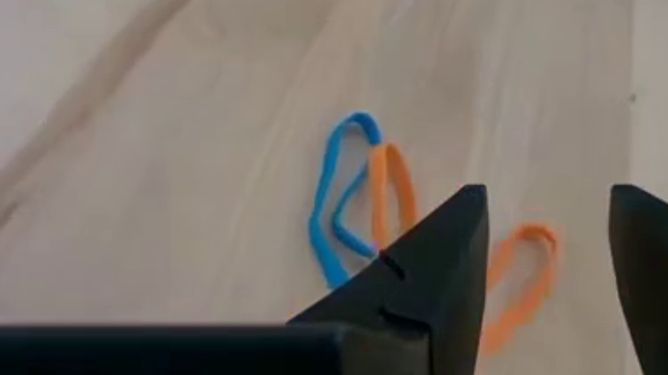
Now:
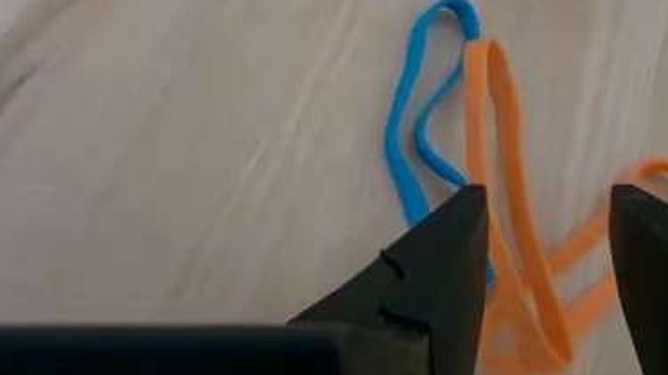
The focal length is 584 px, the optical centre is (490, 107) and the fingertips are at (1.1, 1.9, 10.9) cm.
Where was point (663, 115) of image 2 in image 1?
[535, 190]
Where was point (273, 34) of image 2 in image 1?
[217, 155]
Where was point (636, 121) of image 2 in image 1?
[512, 196]
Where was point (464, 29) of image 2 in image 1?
[368, 137]
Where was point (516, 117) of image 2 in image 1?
[412, 200]
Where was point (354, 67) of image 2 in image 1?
[282, 174]
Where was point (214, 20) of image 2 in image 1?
[169, 148]
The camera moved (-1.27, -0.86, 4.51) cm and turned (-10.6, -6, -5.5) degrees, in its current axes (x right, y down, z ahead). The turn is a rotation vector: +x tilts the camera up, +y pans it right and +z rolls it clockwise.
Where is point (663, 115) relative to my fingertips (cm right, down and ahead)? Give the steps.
In image 1: (535, 190)
Lens distortion: small
Without the rotation = (535, 190) rotated by (10.6, 6, 5.5) degrees = (594, 89)
Shift in x = 594 - 663 = -69 px
Pixels from centre = 594 - 490 = 104 px
Depth = (focal length * move right - pixels from centre * move ahead) / shift = (584 * (-1.27) - 104 * 4.51) / (-69) = (-741.68 - 469.04) / (-69) = -1210.72 / (-69) = 17.5 cm
Right of the camera = (x - centre x) * depth / focal length = (663 - 490) * 17.5 / 584 = 5.2 cm
Down from the camera = (y - centre y) * depth / focal length = (115 - 107) * 17.5 / 584 = 0.2 cm
From the fingertips = (right, down, depth) - fingertips = (5.2, 0.2, 17.5) - (1.1, 1.9, 10.9) = (4.1, -1.7, 6.6) cm
Would closing now pinch that exact spot? no
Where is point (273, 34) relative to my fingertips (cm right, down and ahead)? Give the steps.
In image 1: (217, 155)
Lens distortion: small, but the shift is too small to rely on once the turn is undone
Depth by eye: about 13.8 cm
Right of the camera = (x - centre x) * depth / focal length = (273 - 490) * 13.8 / 584 = -5.1 cm
Down from the camera = (y - centre y) * depth / focal length = (34 - 107) * 13.8 / 584 = -1.7 cm
From the fingertips = (right, down, depth) - fingertips = (-5.1, -1.7, 13.8) - (1.1, 1.9, 10.9) = (-6.2, -3.6, 2.9) cm
Would closing now pinch that exact spot? no
